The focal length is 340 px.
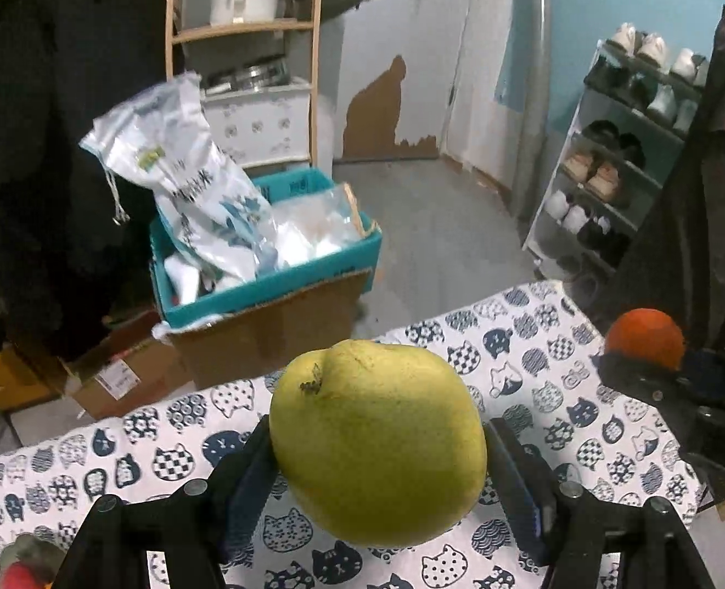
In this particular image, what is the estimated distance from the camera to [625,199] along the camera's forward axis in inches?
31.34

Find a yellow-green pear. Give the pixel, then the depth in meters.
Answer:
(377,442), 0.077 meters

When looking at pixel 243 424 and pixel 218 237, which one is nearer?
pixel 243 424

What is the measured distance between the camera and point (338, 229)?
50.6 centimetres

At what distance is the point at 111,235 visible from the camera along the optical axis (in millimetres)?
432

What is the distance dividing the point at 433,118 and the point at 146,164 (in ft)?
5.38

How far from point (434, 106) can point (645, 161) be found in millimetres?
1144

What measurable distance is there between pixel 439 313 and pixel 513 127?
3.683ft

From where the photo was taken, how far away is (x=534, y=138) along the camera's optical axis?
1.20 m

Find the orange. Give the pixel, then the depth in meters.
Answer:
[644, 337], 0.118 meters

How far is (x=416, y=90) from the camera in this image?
4.856 ft

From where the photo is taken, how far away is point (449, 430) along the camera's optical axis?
8.2 cm

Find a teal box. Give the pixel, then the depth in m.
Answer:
(268,285), 0.459 m

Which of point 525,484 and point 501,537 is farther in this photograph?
point 501,537

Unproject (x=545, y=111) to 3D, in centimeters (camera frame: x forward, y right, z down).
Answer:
(112.3, 75.0, -80.5)

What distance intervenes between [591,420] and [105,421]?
0.53 meters

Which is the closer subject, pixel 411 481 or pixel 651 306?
pixel 411 481

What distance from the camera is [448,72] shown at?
1.45 meters

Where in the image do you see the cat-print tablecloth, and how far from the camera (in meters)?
(548, 379), 0.351 meters

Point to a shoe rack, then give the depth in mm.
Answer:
[613, 168], 788 mm

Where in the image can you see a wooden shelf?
(257, 27)

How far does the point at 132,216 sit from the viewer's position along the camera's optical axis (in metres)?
0.43

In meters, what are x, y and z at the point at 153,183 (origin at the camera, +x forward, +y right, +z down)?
(0.377, -0.283, -0.157)
